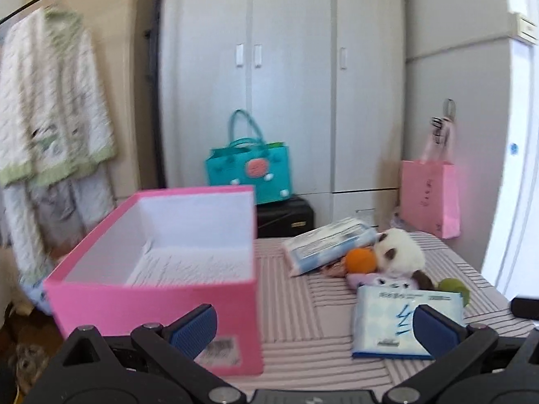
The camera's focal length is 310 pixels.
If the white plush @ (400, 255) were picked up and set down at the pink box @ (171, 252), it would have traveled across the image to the left.
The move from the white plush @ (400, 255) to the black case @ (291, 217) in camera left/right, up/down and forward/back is 19.3 centimetres left, 9.3 centimetres up and 71.3 centimetres forward.
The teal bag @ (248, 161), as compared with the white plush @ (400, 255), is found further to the left in the image.
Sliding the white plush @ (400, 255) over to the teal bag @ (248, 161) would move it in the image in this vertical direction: up.
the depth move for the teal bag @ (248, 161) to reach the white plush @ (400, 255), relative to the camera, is closer
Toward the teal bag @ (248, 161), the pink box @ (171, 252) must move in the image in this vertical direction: up.
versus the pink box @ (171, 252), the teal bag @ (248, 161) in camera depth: farther
